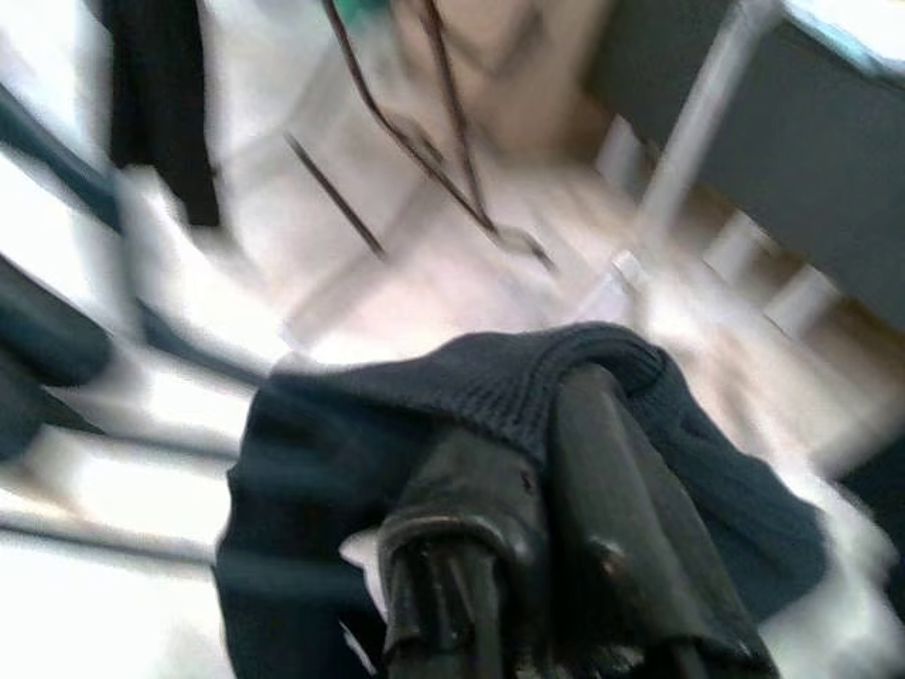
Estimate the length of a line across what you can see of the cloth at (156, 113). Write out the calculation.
Physical size: about 9.9 cm
Endpoints: (111, 118), (204, 109)
Apparent size = sqrt((204 - 111)^2 + (118 - 109)^2) = 93 px
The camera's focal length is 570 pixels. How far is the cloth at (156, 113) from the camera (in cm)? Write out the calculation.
Depth = focal length * physical size / apparent size = 570 * 9.9 / 93 = 60.7 cm
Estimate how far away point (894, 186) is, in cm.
99.2
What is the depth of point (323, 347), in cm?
104.4
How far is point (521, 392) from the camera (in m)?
0.071
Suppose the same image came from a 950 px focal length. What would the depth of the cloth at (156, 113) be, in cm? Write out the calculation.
Depth = focal length * physical size / apparent size = 950 * 9.9 / 93 = 101.1 cm
